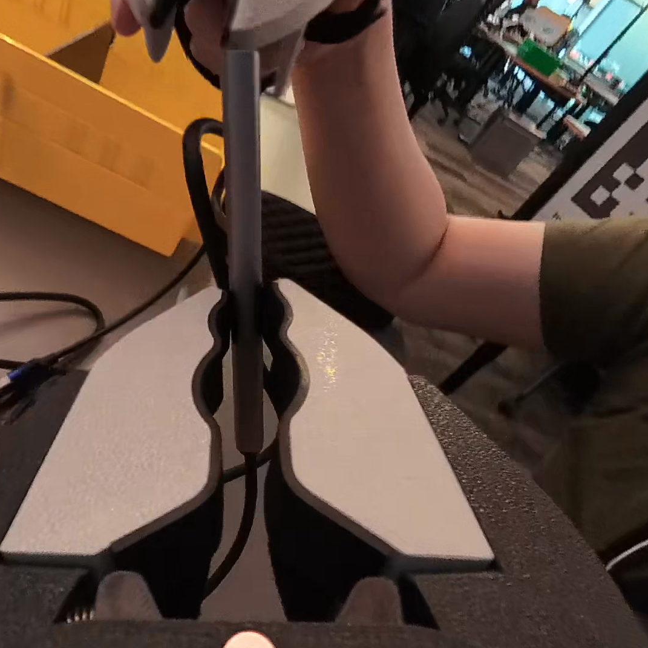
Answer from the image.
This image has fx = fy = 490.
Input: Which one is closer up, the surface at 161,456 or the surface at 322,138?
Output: It looks like the surface at 161,456 is nearer.
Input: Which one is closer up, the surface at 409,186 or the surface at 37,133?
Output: It looks like the surface at 37,133 is nearer.
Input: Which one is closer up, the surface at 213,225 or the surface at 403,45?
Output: It looks like the surface at 213,225 is nearer.
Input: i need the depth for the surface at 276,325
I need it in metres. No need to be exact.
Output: Looks like 0.12 m.
